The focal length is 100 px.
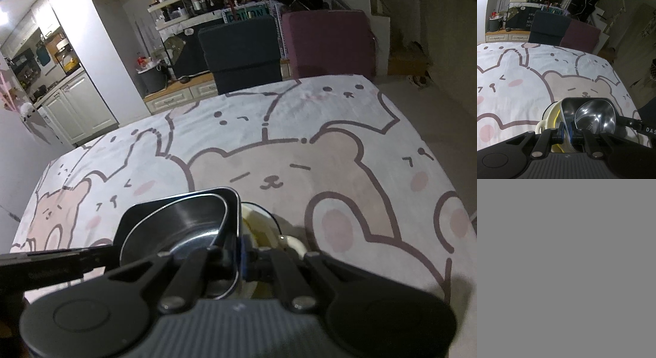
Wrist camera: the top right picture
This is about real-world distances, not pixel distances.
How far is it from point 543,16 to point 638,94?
2.364m

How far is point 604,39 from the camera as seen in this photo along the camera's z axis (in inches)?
83.78

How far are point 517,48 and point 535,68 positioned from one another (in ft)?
0.545

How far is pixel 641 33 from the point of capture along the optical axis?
1.344 meters

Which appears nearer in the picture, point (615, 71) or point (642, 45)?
point (642, 45)

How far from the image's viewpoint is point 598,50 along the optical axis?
2.366 m

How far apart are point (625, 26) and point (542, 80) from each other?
9.917 ft

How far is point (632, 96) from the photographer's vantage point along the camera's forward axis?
6.802 feet

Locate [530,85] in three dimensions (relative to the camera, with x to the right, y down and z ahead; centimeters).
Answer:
(-11.8, -1.6, 32.2)

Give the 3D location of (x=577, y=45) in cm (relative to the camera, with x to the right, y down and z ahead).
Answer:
(20.8, -87.8, 191.8)

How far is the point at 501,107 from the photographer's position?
23.9 centimetres

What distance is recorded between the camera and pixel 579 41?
6.087 feet

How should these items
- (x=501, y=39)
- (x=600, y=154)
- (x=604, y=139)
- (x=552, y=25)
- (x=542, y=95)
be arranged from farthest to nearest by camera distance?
(x=501, y=39)
(x=552, y=25)
(x=542, y=95)
(x=604, y=139)
(x=600, y=154)

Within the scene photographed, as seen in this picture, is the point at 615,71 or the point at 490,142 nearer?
the point at 490,142

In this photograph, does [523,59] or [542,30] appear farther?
[542,30]

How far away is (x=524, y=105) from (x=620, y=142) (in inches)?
10.16

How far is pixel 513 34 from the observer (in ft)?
5.201

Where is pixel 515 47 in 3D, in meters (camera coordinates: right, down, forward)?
(-0.239, -0.205, 0.421)

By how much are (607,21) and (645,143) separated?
7.544 feet

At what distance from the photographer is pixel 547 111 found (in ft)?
0.785

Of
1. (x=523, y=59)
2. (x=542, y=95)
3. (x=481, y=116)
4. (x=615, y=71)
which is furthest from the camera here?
(x=615, y=71)

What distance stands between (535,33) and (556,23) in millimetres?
249

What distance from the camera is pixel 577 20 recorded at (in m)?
1.489
